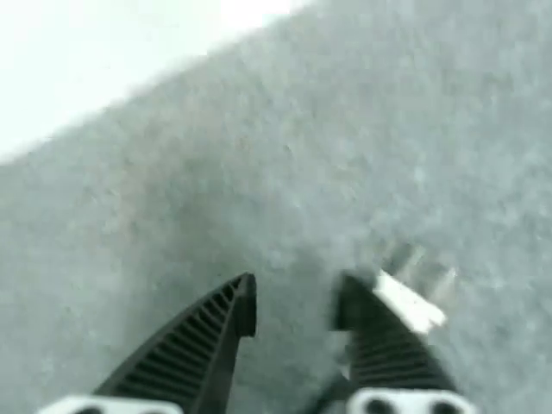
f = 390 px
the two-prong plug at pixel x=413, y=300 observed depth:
0.138 m.
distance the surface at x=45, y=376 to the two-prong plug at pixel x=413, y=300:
0.185 m.
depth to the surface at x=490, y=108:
0.158 m.
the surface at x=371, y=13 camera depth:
0.198 m.
